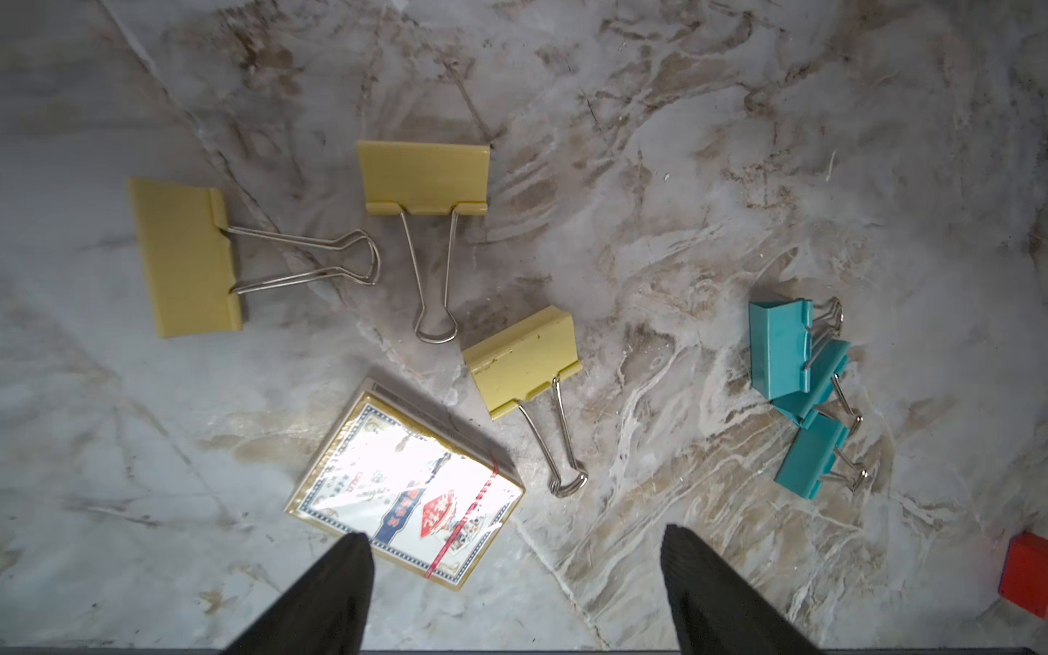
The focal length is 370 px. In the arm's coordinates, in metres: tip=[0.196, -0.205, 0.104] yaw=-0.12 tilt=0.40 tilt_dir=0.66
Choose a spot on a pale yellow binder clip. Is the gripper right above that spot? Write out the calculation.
Pale yellow binder clip: pixel (522, 362)
Spot straight below the gripper: (461, 411)
Offset right in the image ≈ 0.025 m
Offset up in the image ≈ 0.027 m
Image right, in the arm's axes = (cos(yaw), sin(yaw)) = (cos(-0.12), sin(-0.12)) = (0.993, -0.120)
Image up, in the arm's axes = (-sin(yaw), cos(yaw)) = (0.120, 0.993)
Move = offset right * image right + offset up * image up = 0.025 * (0.993, -0.120) + 0.027 * (0.120, 0.993) = (0.028, 0.024) m
New position = tip + move = (0.196, -0.205) + (0.028, 0.024) = (0.224, -0.181) m
Distance to move = sqrt(0.028^2 + 0.024^2) = 0.037 m
Lined up (within 0.02 m)? 0.037 >= 0.02, so no
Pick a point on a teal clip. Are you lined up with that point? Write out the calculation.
Teal clip: pixel (780, 321)
Spot straight below the gripper: (461, 411)
Offset right in the image ≈ 0.171 m
Offset up in the image ≈ 0.040 m
Image right, in the arm's axes = (cos(yaw), sin(yaw)) = (cos(-0.12), sin(-0.12)) = (0.993, -0.120)
Image up, in the arm's axes = (-sin(yaw), cos(yaw)) = (0.120, 0.993)
Move = offset right * image right + offset up * image up = 0.171 * (0.993, -0.120) + 0.040 * (0.120, 0.993) = (0.175, 0.019) m
New position = tip + move = (0.196, -0.205) + (0.175, 0.019) = (0.371, -0.186) m
Distance to move = sqrt(0.175^2 + 0.019^2) = 0.176 m
Lined up (within 0.02 m)? 0.176 >= 0.02, so no
